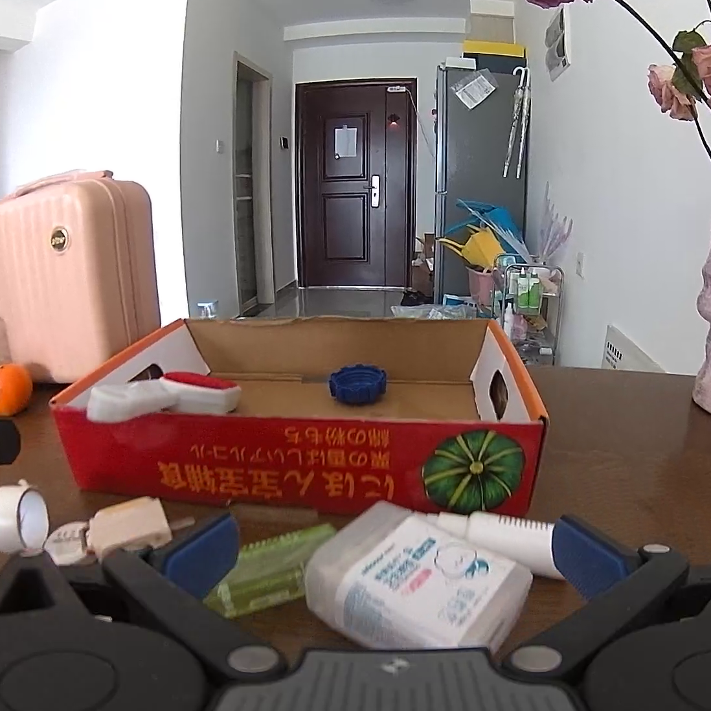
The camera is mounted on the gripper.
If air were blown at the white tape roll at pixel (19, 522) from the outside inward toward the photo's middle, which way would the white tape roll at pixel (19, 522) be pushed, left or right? right
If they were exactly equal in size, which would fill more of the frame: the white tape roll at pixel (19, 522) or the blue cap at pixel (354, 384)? the white tape roll
